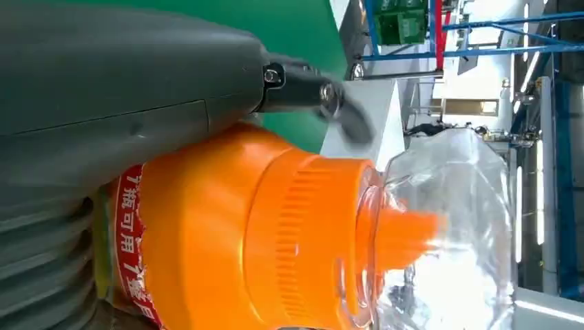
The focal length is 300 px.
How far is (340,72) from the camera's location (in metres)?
0.728

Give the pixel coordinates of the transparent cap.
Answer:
(443, 236)
